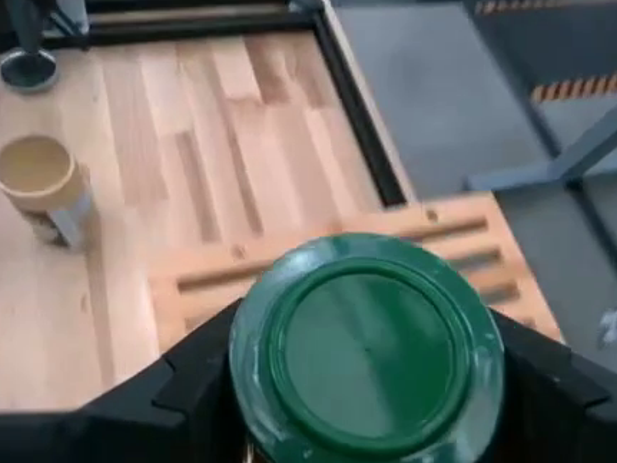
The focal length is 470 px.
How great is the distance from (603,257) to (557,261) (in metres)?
0.171

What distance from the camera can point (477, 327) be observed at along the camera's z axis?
0.239 feet

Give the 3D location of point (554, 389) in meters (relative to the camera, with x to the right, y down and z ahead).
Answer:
(0.034, 0.022, 0.064)

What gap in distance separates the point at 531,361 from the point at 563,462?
1.5 centimetres

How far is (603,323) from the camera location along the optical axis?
1.361 metres

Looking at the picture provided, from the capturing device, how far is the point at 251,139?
0.537 metres

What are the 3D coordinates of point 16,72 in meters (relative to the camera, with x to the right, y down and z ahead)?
(-0.320, -0.174, 0.507)

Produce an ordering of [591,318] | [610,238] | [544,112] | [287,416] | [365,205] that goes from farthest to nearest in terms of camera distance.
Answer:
[544,112]
[610,238]
[591,318]
[365,205]
[287,416]

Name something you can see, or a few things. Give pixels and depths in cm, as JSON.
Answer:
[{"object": "green-lidded jar", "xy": [365, 360], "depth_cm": 7.1}]

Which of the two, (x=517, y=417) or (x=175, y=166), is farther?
(x=175, y=166)

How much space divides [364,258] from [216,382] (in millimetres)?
31

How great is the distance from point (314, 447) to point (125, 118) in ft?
1.702

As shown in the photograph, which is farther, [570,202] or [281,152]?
[570,202]

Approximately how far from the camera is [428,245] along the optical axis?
318 millimetres

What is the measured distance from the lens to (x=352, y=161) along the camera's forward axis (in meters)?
0.551

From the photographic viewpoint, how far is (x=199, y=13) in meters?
0.592

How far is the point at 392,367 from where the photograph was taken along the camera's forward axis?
7.0 centimetres

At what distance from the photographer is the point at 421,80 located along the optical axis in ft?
5.326
